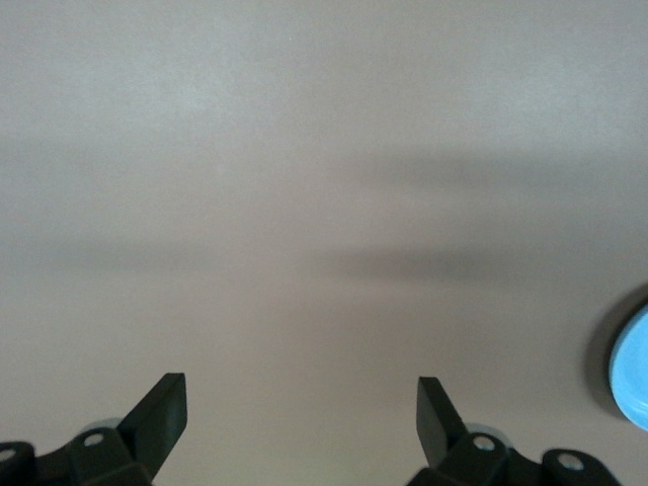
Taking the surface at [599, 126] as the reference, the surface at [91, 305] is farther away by 56 millimetres.
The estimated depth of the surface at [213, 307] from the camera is 413 millimetres.
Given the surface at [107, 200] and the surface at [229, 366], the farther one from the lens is the surface at [229, 366].
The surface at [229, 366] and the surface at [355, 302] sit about 160 millimetres from each other.
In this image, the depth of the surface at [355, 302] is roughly 411 millimetres.
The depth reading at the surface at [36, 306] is 413 millimetres.
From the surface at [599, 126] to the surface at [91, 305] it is 531 millimetres.
